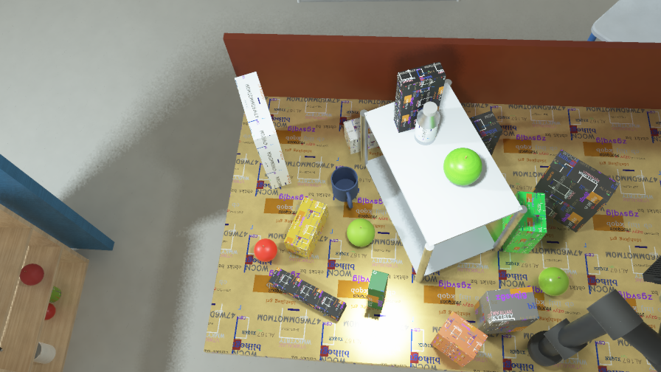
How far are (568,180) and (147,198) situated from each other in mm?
1895

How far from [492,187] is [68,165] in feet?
7.112

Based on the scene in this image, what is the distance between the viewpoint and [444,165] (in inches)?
46.75

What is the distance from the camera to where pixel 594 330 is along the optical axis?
989mm

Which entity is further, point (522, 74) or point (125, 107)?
point (125, 107)

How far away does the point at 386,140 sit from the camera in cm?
127.6

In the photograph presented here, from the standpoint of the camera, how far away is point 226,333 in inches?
54.18

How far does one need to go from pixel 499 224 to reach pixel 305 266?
530mm

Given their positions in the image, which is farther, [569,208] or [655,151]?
[655,151]

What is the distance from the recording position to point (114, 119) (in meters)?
2.733

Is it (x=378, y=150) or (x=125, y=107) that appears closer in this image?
(x=378, y=150)

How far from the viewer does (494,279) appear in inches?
54.82

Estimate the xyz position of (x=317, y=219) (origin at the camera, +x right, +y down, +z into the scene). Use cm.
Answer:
(-3.3, 8.7, 140.9)

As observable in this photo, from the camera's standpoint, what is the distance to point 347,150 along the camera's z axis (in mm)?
1574

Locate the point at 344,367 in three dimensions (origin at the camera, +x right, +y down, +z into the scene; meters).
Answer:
(0.054, 0.725, 2.170)

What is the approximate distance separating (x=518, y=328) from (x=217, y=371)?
133.9cm

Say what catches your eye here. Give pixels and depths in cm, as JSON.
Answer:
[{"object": "bottle", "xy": [427, 124], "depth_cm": 118.5}, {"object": "mug", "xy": [344, 181], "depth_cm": 152.9}, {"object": "box", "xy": [307, 294], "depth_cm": 136.8}]

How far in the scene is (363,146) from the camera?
4.735 ft
